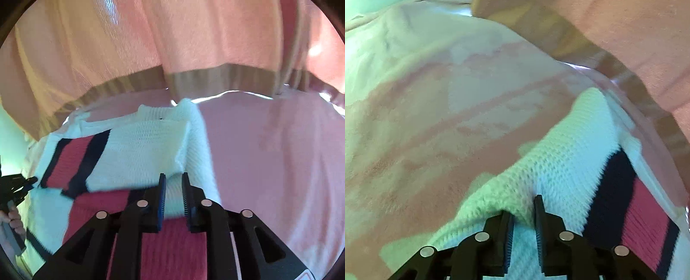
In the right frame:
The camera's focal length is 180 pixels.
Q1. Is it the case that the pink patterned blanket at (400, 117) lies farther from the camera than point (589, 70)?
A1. No.

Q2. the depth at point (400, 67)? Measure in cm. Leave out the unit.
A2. 16.2

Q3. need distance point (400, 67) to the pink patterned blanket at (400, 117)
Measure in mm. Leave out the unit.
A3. 73

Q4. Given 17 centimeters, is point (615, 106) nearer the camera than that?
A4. No.

